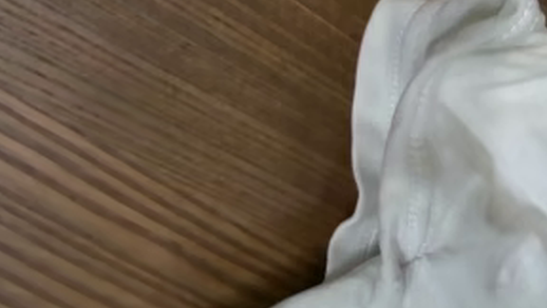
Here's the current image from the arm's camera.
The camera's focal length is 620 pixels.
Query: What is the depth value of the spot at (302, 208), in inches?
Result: Roughly 7.8 inches
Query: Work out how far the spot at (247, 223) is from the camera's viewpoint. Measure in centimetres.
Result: Roughly 19.8 centimetres
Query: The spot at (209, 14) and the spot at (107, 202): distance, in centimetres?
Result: Roughly 6.2 centimetres
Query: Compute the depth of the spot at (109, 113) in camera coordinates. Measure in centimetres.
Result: Roughly 18.1 centimetres
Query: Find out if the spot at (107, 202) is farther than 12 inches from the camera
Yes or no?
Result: No
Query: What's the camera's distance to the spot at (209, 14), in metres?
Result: Roughly 0.175 metres
